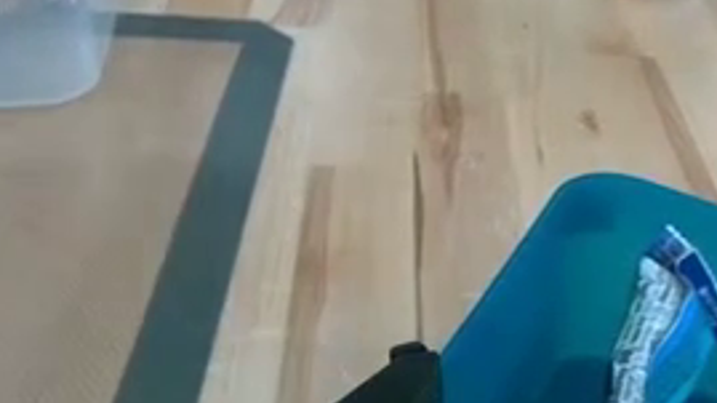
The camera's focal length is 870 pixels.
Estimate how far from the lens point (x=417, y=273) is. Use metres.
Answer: 0.320
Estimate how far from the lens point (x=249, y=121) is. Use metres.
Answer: 0.404
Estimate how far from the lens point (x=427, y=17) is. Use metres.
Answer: 0.491
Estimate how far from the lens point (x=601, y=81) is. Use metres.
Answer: 0.437
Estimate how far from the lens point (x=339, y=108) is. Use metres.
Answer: 0.413
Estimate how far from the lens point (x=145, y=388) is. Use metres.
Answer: 0.280
